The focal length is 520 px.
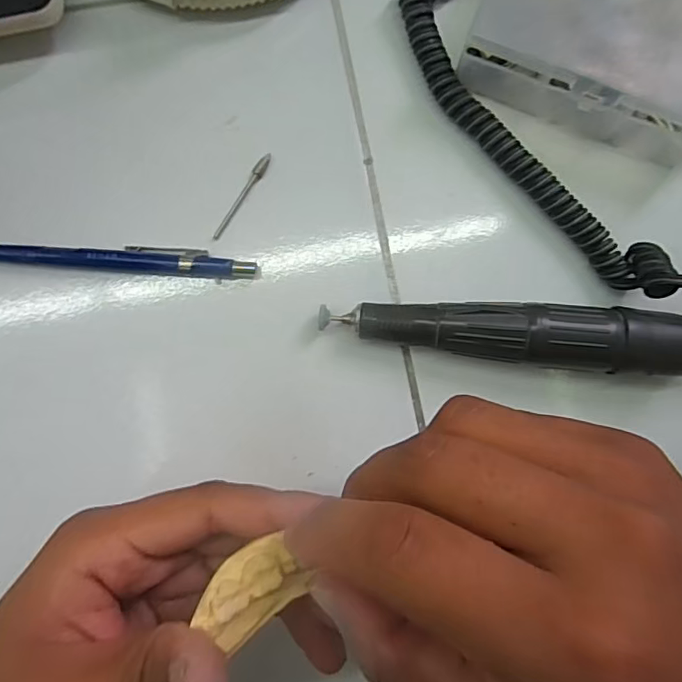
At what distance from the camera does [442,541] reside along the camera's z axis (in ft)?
0.39

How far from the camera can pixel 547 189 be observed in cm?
22.5

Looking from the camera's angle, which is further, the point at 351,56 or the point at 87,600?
the point at 351,56

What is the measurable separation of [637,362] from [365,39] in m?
0.19

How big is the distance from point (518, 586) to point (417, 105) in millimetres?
209

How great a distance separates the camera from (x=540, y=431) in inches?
5.54

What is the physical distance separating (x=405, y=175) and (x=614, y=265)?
0.335 feet

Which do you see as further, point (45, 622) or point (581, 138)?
point (581, 138)

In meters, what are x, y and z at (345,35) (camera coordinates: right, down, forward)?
(0.003, -0.146, 0.240)

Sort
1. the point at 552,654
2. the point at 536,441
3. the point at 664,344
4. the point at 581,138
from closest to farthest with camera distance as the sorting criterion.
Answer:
the point at 552,654
the point at 536,441
the point at 664,344
the point at 581,138

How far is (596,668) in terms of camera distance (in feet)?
0.32

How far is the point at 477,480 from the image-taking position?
0.12 meters

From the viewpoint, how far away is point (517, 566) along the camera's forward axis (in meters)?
0.11

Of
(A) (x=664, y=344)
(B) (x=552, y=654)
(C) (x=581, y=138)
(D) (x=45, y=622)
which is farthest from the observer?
(C) (x=581, y=138)

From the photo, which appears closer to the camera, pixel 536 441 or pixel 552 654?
pixel 552 654

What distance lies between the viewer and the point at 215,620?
15.4 cm

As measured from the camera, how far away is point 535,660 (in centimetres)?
10.2

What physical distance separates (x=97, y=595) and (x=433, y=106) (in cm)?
23.3

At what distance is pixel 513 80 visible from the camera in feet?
0.74

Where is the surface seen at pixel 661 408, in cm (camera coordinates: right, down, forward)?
(14.9, 3.0, 23.7)

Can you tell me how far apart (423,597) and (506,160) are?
0.613ft

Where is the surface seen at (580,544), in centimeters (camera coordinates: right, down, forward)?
(5.1, 4.2, 11.0)

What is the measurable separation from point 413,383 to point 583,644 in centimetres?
14.2
